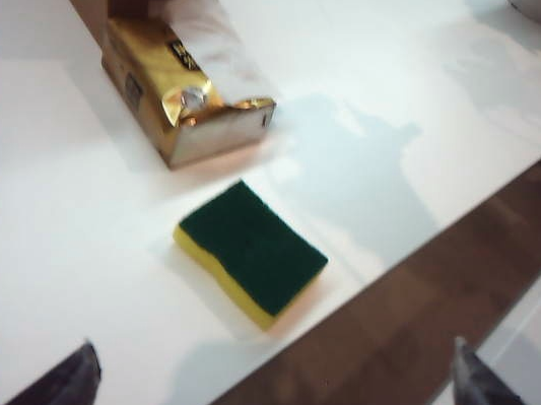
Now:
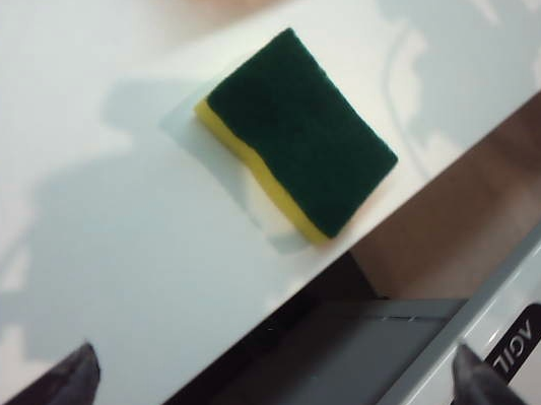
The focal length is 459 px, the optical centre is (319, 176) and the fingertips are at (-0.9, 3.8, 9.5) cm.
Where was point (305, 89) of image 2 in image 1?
[252, 216]
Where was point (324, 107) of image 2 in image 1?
[267, 226]
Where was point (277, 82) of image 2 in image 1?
[231, 212]
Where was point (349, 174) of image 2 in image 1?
[287, 269]
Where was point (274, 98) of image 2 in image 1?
[229, 222]
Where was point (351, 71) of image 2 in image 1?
[297, 211]
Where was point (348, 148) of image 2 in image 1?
[286, 252]
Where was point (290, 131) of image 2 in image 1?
[241, 243]
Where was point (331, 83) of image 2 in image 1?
[272, 212]
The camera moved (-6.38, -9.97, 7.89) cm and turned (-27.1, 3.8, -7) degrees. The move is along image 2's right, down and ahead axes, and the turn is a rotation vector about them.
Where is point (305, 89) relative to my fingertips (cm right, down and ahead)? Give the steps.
Same point in image 1: (252, 216)
Lens distortion: small
Without the rotation = (252, 216) rotated by (27.1, -3.8, 7) degrees = (223, -23)
Shift in y = -23 − 89 = -112 px
Pixels from centre = -23 − 176 = -199 px
Depth = (focal length × move down − pixels from centre × move ahead) ÷ shift = (459 × (-9.97) − (-199) × 7.89) ÷ (-112) = (-4576.23 − (-1570.11)) ÷ (-112) = -3006.12 ÷ (-112) = 26.8 cm
Right of the camera = (x − centre x) × depth ÷ focal length = (305 − 319) × 26.8 ÷ 459 = -0.8 cm
Down from the camera = (y − centre y) × depth ÷ focal length = (89 − 176) × 26.8 ÷ 459 = -5.1 cm
Offset = (right, down, depth) − fingertips = (-0.8, -5.1, 26.8) − (-0.9, 3.8, 9.5) = (0.1, -8.9, 17.3) cm
Between the fingers? no
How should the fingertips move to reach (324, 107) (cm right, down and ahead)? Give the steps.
Same point in image 1: (267, 226)
Lens distortion: small
Without the rotation = (267, 226) rotated by (27.1, -3.8, 7) degrees = (239, -9)
Shift in y = -9 − 107 = -116 px
Pixels from centre = -9 − 176 = -185 px
Depth = (focal length × move down − pixels from centre × move ahead) ÷ shift = (459 × (-9.97) − (-185) × 7.89) ÷ (-116) = (-4576.23 − (-1459.65)) ÷ (-116) = -3116.58 ÷ (-116) = 26.9 cm
Right of the camera = (x − centre x) × depth ÷ focal length = (324 − 319) × 26.9 ÷ 459 = 0.3 cm
Down from the camera = (y − centre y) × depth ÷ focal length = (107 − 176) × 26.9 ÷ 459 = -4.0 cm
Offset = (right, down, depth) − fingertips = (0.3, -4.0, 26.9) − (-0.9, 3.8, 9.5) = (1.2, -7.8, 17.4) cm
Between the fingers? no
